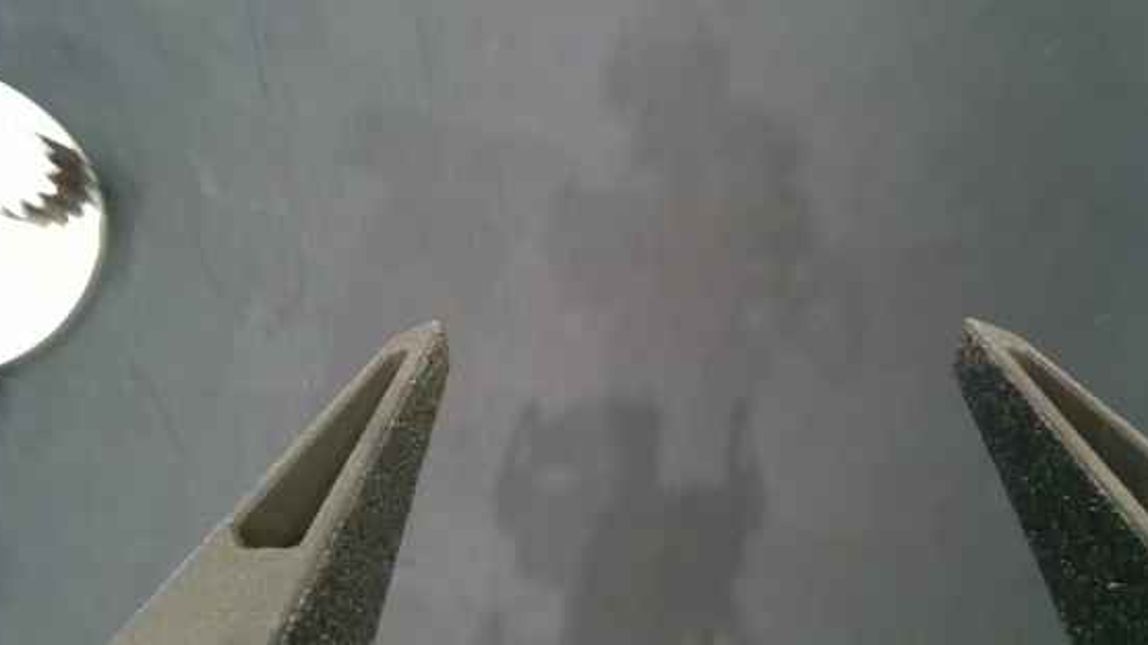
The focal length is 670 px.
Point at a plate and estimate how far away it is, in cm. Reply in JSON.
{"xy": [11, 290], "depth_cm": 30.9}
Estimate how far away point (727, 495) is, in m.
0.339
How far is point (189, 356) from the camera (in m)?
0.320
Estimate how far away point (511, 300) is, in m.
0.333
